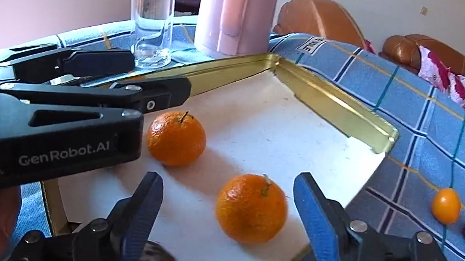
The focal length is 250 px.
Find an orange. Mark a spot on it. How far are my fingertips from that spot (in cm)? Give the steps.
Where the fingertips would meet: pixel (228, 180), depth ≈ 12.9 cm
Orange: pixel (251, 204), depth ≈ 13.6 cm
Ahead = object depth − fingertip depth = 13.6 − 12.9 = 0.7 cm
Right of the fingertips ≈ 1.3 cm
Down from the fingertips ≈ 1.7 cm
Straight-line distance = √(ahead² + right² + down²) = √(0.7² + 1.3² + 1.7²) = 2.3 cm
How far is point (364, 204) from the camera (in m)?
0.191
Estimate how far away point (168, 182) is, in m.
0.181
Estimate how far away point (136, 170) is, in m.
0.184
